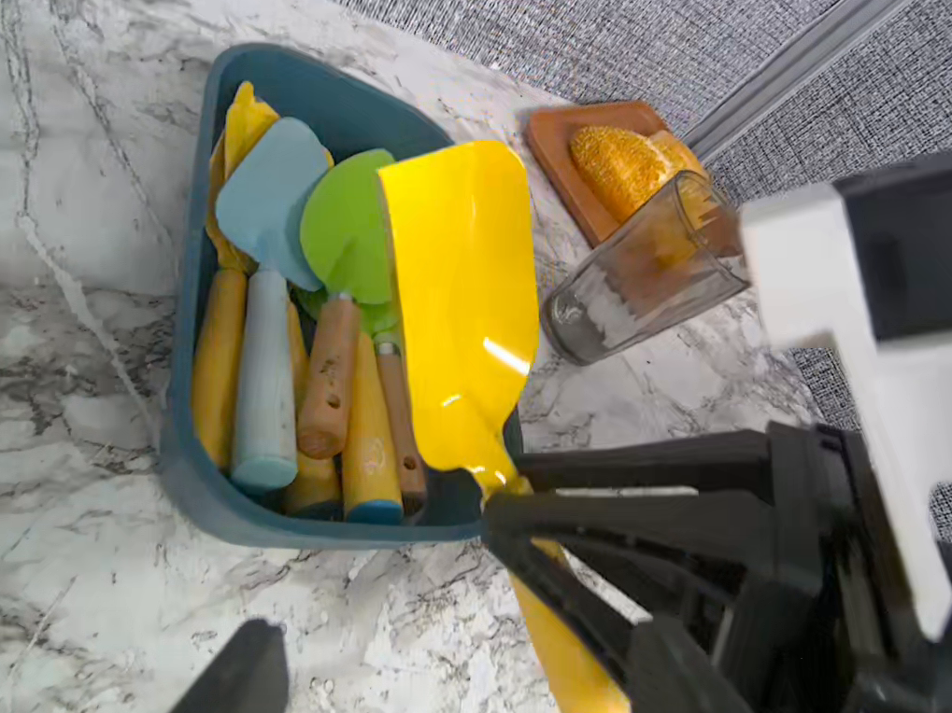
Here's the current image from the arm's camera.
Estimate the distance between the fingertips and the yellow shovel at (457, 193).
11.6 centimetres
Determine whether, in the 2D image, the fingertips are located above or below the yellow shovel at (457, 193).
below
